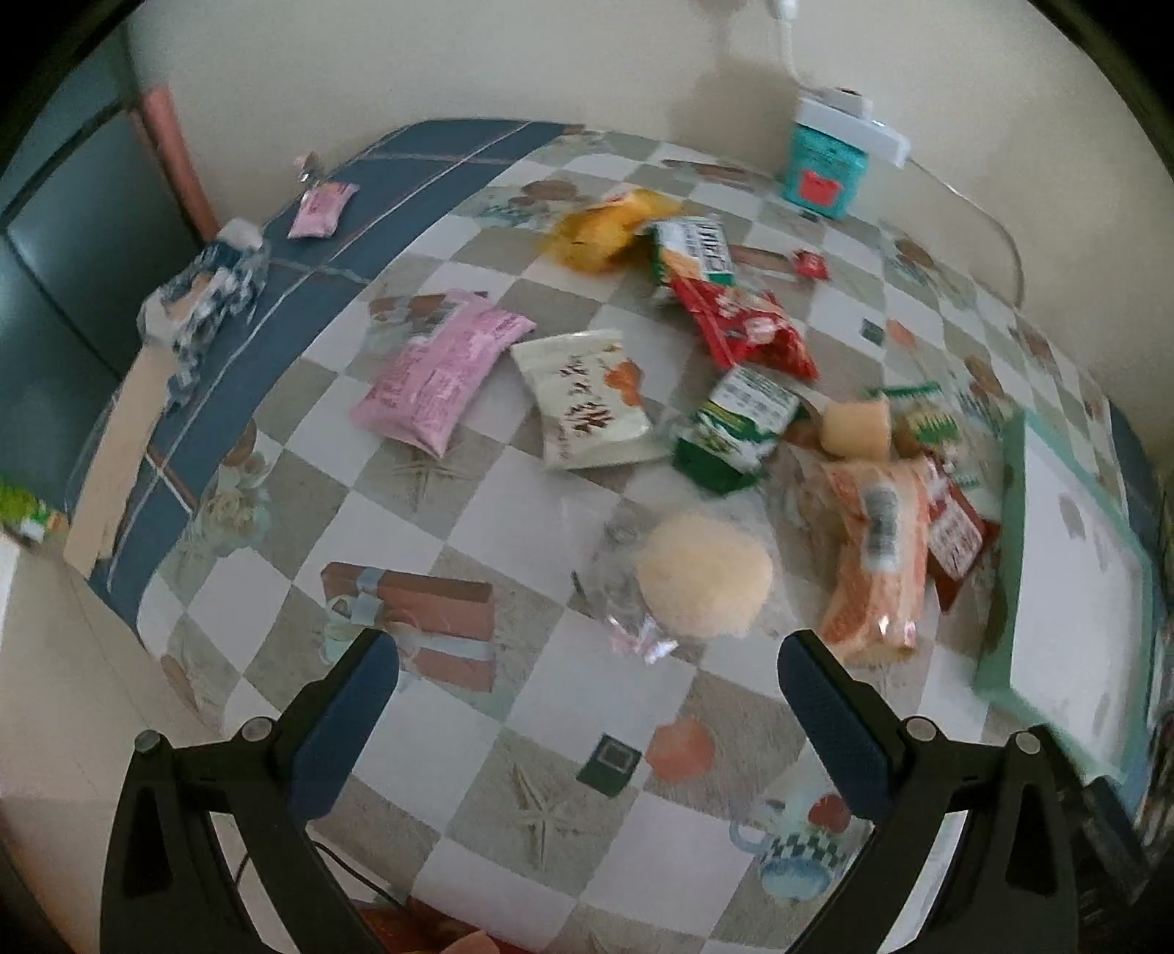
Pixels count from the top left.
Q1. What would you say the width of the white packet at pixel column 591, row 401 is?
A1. roughly 6.1 centimeters

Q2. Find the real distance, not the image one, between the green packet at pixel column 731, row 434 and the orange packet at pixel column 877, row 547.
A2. roughly 9.8 centimeters

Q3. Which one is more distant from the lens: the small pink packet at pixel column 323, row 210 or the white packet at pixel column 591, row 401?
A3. the small pink packet

